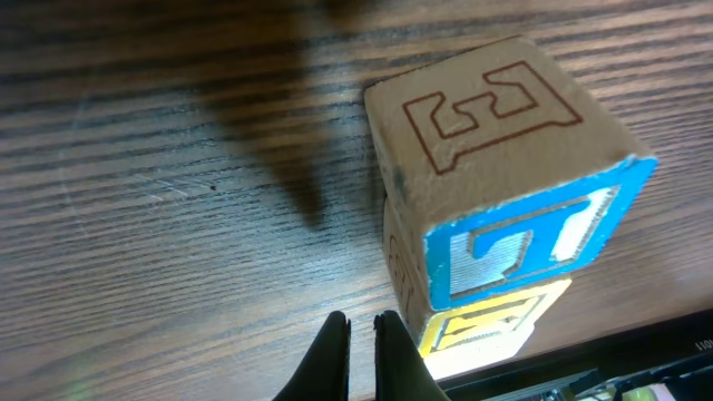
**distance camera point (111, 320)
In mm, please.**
approximately 101 mm

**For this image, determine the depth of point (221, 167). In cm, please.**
approximately 6.8 cm

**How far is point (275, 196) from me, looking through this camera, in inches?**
approximately 3.0 in

